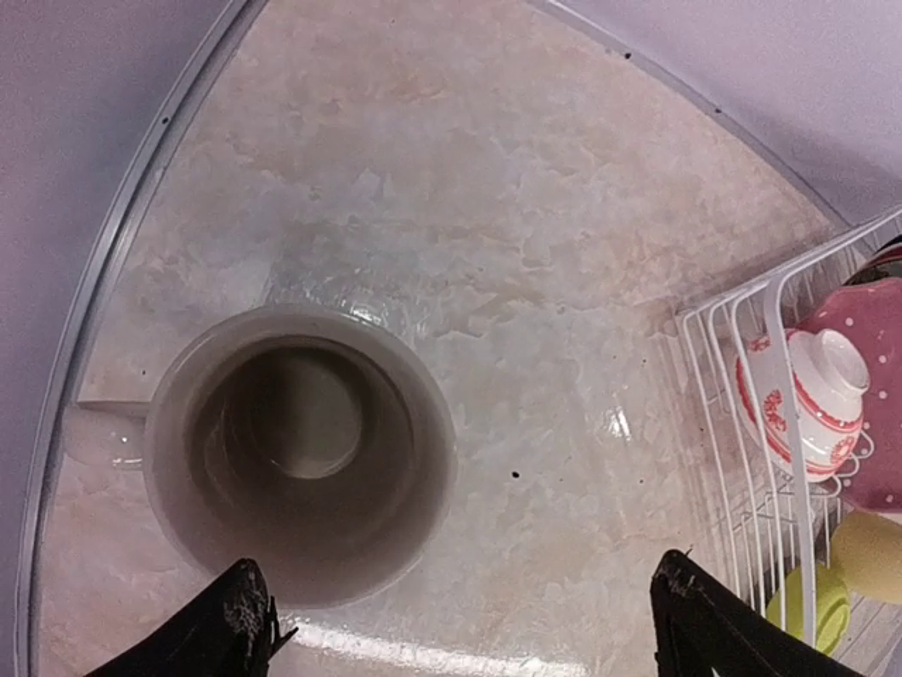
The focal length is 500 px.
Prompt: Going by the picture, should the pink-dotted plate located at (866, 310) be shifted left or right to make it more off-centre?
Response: right

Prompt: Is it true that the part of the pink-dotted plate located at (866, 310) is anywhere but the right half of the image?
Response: no

